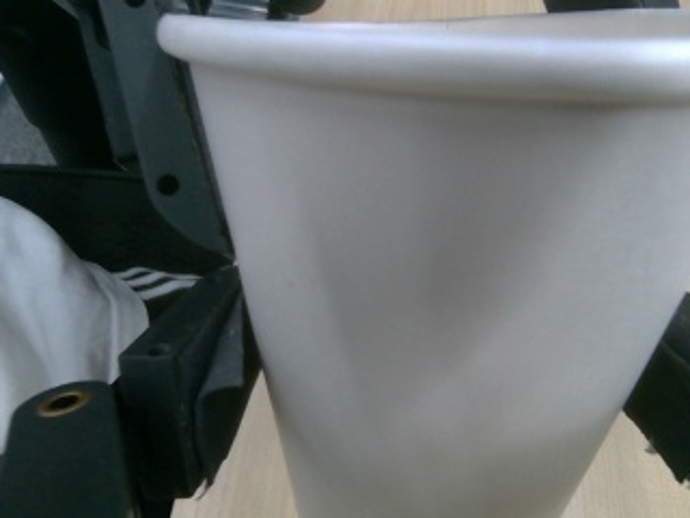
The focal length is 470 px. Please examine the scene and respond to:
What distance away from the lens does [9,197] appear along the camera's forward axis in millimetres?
384

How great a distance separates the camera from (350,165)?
0.047m

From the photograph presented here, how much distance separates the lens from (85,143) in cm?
41.4

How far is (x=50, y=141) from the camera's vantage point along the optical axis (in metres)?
0.416

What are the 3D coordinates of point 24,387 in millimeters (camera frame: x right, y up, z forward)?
(-153, -62, 237)

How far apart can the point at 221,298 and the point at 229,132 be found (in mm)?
35

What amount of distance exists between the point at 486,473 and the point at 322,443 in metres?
0.025

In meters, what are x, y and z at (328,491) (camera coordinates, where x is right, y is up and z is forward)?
(-0.003, -0.038, 0.077)

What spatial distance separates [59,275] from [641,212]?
30.5 centimetres

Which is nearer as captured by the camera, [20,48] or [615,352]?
[615,352]

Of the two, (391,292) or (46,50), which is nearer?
(391,292)

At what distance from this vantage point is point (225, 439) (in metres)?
0.074

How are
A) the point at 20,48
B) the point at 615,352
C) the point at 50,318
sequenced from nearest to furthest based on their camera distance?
the point at 615,352 < the point at 50,318 < the point at 20,48

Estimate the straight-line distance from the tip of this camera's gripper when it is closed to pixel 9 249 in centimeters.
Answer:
26.8

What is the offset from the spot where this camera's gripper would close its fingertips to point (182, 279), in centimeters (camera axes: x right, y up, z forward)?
(-12.6, -0.7, 21.2)

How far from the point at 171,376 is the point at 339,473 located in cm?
3.0

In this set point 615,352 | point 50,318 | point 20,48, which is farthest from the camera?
point 20,48

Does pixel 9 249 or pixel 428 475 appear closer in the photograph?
pixel 428 475

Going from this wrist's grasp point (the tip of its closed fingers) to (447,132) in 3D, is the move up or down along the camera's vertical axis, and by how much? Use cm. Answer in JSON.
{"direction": "up", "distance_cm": 1.8}

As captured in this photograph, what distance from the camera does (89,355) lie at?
0.866ft

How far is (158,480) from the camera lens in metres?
0.070

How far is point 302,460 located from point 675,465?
0.195 ft

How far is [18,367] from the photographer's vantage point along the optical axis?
239 mm

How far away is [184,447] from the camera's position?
0.222ft

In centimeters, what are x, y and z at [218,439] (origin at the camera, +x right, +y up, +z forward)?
(-1.9, -2.7, 7.3)

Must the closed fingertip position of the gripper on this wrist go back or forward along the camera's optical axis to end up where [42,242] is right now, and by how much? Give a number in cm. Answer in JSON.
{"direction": "forward", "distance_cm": 18.0}

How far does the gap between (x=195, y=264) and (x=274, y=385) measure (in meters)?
0.311
